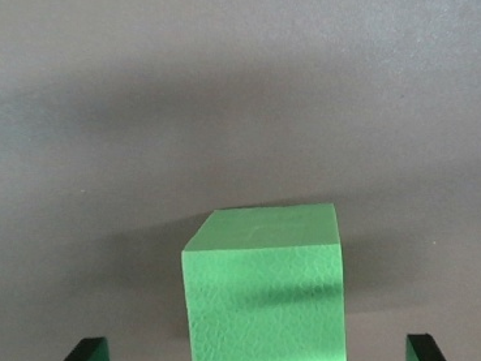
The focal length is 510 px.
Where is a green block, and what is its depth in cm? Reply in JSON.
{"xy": [261, 267], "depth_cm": 19.4}
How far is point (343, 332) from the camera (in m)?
0.197
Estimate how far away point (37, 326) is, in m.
0.260
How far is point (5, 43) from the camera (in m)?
0.234
